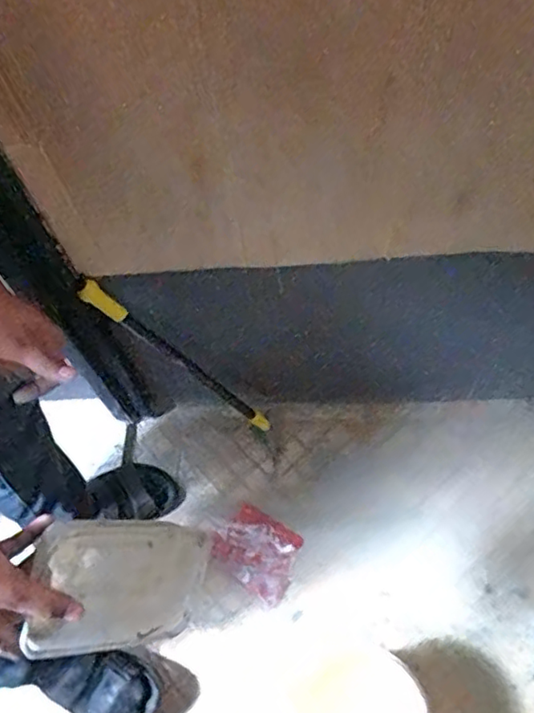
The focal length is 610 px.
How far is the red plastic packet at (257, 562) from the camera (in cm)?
115.9
